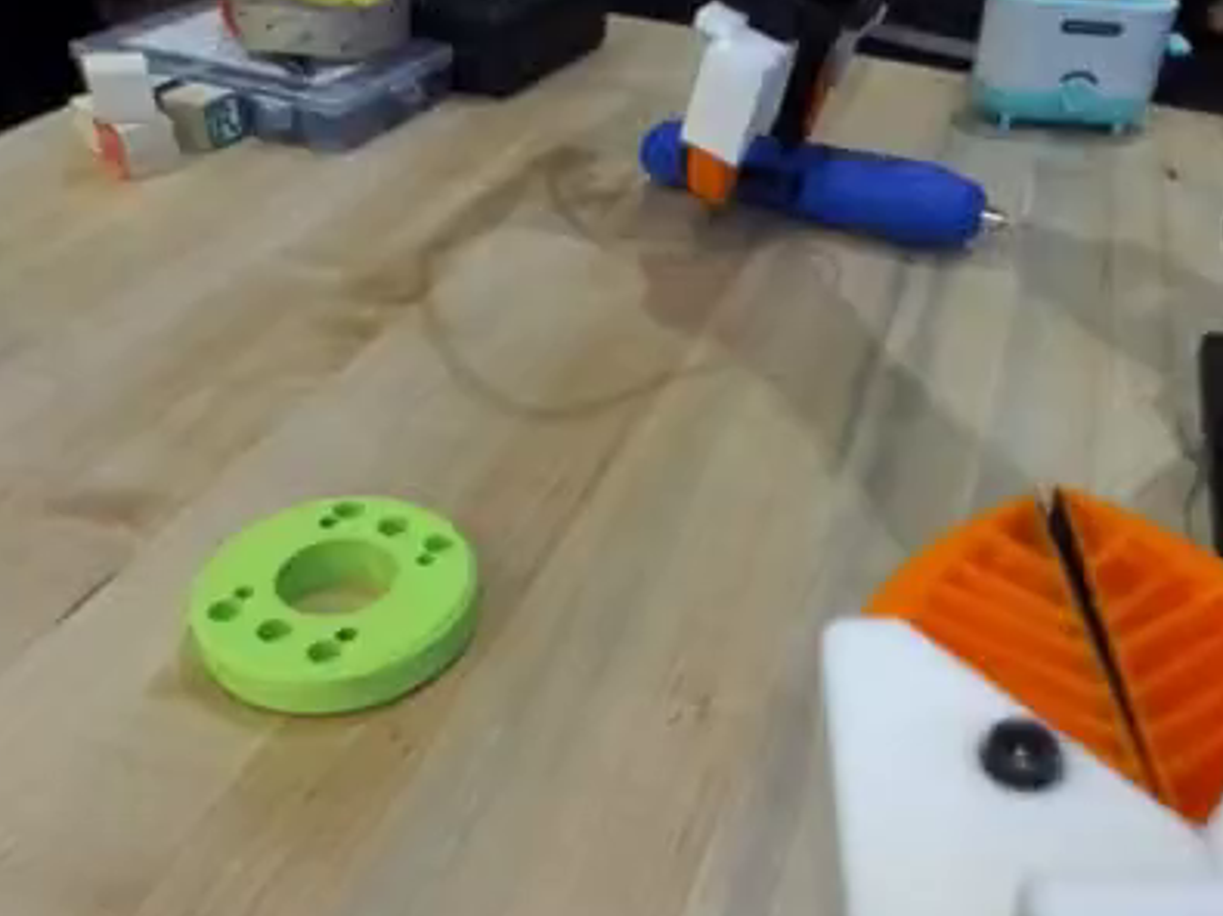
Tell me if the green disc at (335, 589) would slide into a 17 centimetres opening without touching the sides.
Yes.
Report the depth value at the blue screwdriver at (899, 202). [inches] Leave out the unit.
24.4
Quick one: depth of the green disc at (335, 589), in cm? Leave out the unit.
38.5
